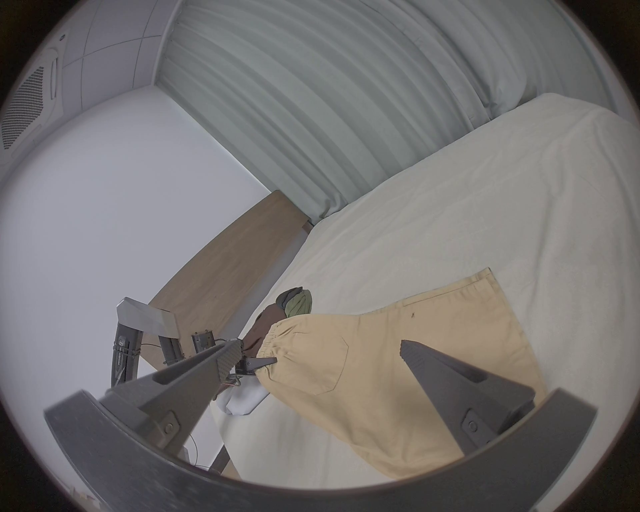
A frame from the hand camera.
### Please report the distance between the lens and the spot at (222, 288).
0.927 metres

### Kindly provide the distance between the spot at (286, 337) and the spot at (235, 144).
1.520 metres

### How far back is the spot at (177, 153) relative to the spot at (309, 360), as seen by the camera?
0.682 metres

### Estimate the true distance between the spot at (309, 360) and the spot at (177, 153).
1.664 metres

### Report the point-to-point distance between the spot at (328, 102) and the spot at (372, 210).
0.748 metres

